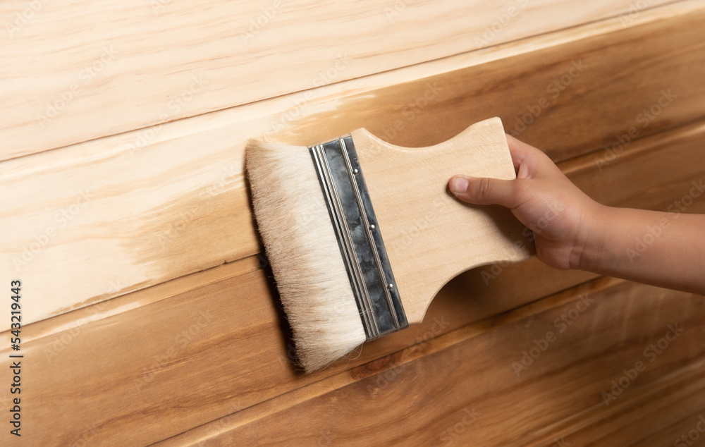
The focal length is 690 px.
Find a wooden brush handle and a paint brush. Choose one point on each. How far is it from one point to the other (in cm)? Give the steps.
Wooden brush handle: at (436, 212), depth ≈ 43.7 cm
Paint brush: at (375, 230), depth ≈ 42.8 cm
Gap in the image plane ≈ 4.1 cm
Depth gap = 43.7 - 42.8 = 0.9 cm
Distance = sqrt(gap in the image plane^2 + depth gap^2) = sqrt(4.1^2 + 0.9^2) = 4.2 cm
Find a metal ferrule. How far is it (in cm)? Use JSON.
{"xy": [358, 237], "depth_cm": 42.6}
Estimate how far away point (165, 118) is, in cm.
43.8
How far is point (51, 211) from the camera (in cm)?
42.0
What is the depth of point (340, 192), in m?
0.426
